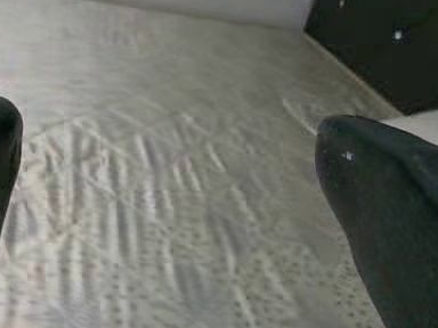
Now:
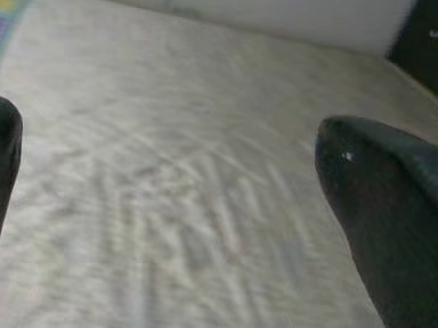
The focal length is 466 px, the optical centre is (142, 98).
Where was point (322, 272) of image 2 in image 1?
[159, 237]
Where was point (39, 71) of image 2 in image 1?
out of view
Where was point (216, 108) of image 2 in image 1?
[97, 86]
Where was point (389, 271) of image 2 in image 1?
on the gripper
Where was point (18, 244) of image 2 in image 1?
out of view
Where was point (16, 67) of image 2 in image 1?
out of view
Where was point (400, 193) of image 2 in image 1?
on the gripper
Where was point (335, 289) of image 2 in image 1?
[169, 253]
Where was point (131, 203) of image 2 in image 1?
out of view
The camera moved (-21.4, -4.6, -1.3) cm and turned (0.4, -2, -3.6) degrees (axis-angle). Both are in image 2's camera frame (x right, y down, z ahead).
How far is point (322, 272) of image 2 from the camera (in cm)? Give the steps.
In image 1: (159, 237)
Lens distortion: small
Without the rotation = (159, 237) rotated by (-0.4, 2, 3.6) degrees = (166, 242)
Shift in x = 166 - 322 = -156 px
Pixels from centre = 166 - 142 = 24 px
Depth = (focal length * move right - pixels from centre * move ahead) / shift = (466 * (-21.4) - 24 * (-1.3)) / (-156) = (-9972.4 - (-31.2)) / (-156) = -9941.2 / (-156) = 63.7 cm
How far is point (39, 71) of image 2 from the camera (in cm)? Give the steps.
In image 1: out of view, so can't triangulate
Estimated depth ~ 94.7 cm
